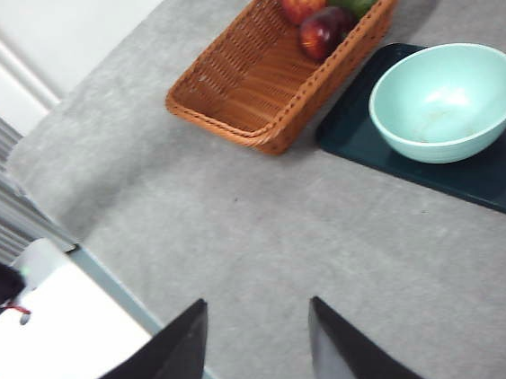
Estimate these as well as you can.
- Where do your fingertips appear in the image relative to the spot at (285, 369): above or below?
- The fingertips appear above the spot at (285, 369) in the image.
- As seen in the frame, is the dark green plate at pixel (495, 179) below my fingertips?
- No.
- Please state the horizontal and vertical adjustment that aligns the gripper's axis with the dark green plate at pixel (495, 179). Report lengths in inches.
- Go 8.1 inches right and 1.0 inches down.
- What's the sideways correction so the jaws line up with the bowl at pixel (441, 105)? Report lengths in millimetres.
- Estimate: 185 millimetres right.
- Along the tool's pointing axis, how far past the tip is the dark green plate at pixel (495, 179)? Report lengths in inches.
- About 9.2 inches, forward only.
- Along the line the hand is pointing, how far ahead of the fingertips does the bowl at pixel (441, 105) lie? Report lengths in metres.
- Approx. 0.313 metres.
